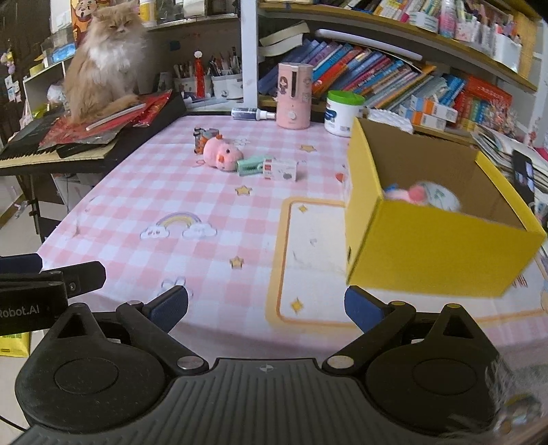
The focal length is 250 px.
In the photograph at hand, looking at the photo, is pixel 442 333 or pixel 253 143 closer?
pixel 442 333

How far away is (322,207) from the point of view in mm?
367

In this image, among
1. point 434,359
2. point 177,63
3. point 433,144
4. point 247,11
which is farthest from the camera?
point 177,63

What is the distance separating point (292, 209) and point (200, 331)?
211mm

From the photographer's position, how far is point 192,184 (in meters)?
0.411

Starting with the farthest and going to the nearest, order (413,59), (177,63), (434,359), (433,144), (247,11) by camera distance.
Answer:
(177,63) → (413,59) → (247,11) → (433,144) → (434,359)

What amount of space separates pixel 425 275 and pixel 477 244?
0.221 feet

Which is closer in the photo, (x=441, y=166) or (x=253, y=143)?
(x=441, y=166)

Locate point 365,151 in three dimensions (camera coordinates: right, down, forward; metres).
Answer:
(0.109, -0.082, 0.252)

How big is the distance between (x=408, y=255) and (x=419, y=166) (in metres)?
0.221

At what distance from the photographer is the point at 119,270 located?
275 millimetres

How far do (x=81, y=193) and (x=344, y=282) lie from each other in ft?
4.462

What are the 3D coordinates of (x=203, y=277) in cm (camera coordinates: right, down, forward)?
(-6.8, 5.4, 27.5)

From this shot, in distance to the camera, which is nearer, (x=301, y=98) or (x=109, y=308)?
(x=109, y=308)

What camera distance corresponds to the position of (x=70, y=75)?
0.481 m

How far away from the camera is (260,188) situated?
1.318ft

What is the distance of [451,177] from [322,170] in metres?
0.238

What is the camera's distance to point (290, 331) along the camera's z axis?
8.99 inches

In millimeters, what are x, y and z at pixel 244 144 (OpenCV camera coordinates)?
(-43, -175, 523)

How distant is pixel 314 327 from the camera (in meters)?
0.231

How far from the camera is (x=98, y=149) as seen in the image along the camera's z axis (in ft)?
1.698

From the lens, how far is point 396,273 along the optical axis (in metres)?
0.238

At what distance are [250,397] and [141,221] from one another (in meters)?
0.348
